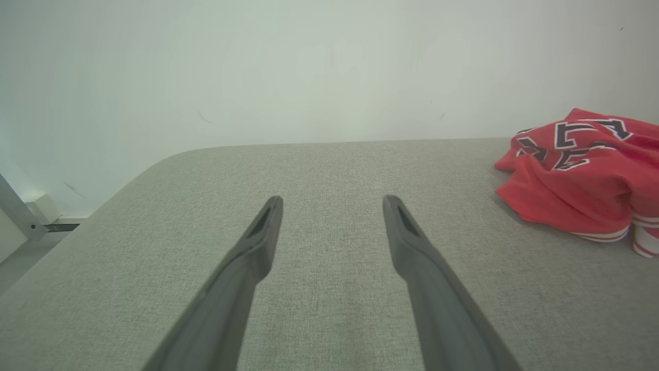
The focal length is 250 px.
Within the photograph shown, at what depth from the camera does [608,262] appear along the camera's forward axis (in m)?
0.212

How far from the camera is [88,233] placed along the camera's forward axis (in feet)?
0.949

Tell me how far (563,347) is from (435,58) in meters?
0.571

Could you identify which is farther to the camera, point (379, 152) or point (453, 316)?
point (379, 152)

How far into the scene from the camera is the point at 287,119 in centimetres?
61.5

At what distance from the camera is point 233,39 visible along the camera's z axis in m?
0.527

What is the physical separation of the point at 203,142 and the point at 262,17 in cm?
32.8

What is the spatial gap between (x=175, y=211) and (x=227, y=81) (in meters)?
0.393

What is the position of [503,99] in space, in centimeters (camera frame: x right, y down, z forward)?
(42.3, -23.8, 59.5)

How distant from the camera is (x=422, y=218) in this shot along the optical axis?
0.264m

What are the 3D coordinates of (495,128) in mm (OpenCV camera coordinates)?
(425, -175, 631)

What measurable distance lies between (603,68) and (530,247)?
676mm

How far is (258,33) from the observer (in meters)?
0.523

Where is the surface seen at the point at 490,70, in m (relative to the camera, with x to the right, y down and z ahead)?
(0.371, -0.292, 0.563)

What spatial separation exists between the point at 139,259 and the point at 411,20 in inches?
24.67

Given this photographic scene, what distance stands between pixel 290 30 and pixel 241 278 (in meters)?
0.590

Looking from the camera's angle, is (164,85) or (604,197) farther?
(164,85)

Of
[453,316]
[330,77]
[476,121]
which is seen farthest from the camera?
[476,121]

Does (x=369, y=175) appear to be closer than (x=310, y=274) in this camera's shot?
No

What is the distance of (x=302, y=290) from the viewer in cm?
20.7

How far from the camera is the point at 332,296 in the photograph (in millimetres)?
201

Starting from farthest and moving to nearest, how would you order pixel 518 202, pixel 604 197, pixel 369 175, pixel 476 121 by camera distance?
pixel 476 121 → pixel 369 175 → pixel 518 202 → pixel 604 197

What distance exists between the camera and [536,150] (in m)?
0.265
